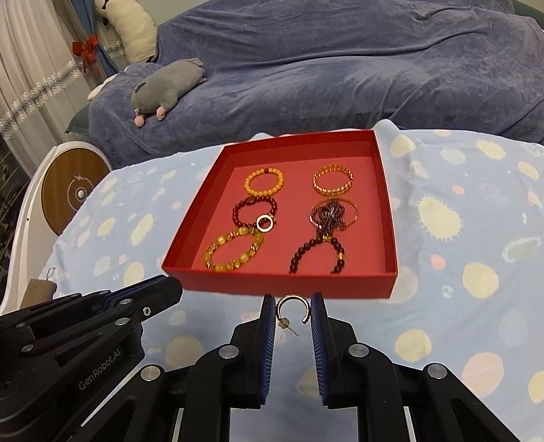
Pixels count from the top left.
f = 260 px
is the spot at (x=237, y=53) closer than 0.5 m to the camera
No.
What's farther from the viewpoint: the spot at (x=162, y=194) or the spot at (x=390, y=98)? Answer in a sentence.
Of the pair the spot at (x=162, y=194) and the spot at (x=390, y=98), the one farther out is the spot at (x=390, y=98).
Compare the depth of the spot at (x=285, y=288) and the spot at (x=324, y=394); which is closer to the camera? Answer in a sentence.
Of the spot at (x=324, y=394) and the spot at (x=285, y=288), the one nearer the lens is the spot at (x=324, y=394).
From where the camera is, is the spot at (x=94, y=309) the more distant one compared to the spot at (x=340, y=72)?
No.
